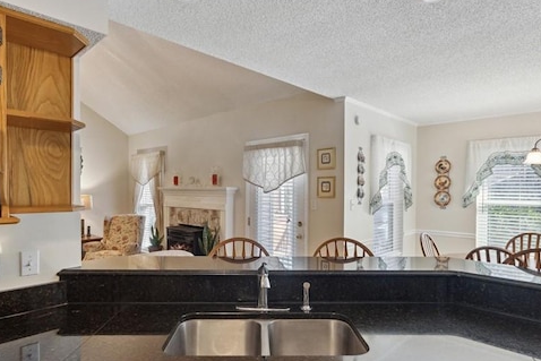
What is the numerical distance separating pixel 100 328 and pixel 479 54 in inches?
119

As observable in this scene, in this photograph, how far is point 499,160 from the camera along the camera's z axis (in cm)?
461

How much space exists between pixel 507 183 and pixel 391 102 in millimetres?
1922

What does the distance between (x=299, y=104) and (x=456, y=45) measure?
2003 millimetres

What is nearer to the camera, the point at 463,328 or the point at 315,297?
the point at 463,328

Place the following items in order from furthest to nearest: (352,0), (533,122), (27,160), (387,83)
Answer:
(533,122)
(387,83)
(352,0)
(27,160)

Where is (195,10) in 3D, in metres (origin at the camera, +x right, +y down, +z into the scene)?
(-0.45, -1.00, 2.09)

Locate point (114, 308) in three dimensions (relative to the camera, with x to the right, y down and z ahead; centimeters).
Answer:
(-75, 61, 165)

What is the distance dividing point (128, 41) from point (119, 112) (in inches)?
96.0

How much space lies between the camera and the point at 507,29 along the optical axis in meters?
2.32

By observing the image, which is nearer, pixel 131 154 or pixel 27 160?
pixel 27 160

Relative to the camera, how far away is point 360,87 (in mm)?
3595

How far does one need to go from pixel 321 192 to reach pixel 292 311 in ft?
8.38

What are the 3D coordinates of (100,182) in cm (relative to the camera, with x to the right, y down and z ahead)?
(-343, 5, 698)

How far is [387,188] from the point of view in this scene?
4.81m

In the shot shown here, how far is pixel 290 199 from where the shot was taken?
4.45 metres

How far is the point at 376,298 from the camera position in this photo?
181 centimetres

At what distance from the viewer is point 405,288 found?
1823 millimetres

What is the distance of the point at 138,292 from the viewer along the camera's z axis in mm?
1726

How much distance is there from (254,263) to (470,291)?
1.12 m

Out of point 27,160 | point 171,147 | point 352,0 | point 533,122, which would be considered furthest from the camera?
point 171,147

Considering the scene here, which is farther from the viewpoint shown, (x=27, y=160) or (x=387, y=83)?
(x=387, y=83)

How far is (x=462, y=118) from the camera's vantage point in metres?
4.89
